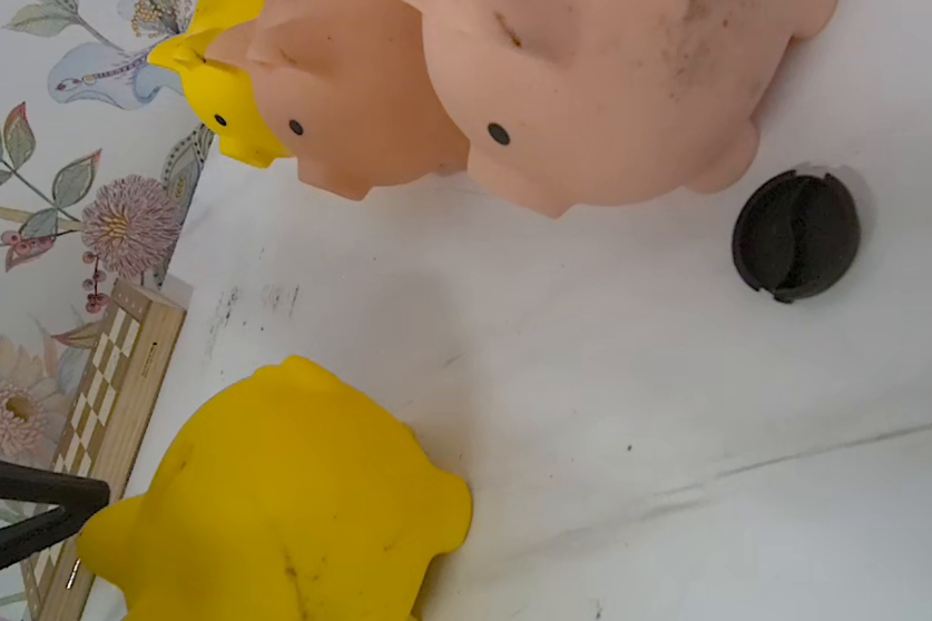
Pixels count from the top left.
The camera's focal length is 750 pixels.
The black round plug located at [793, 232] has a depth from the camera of 20.9 centimeters.
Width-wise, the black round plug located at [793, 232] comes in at 3.5 centimeters.
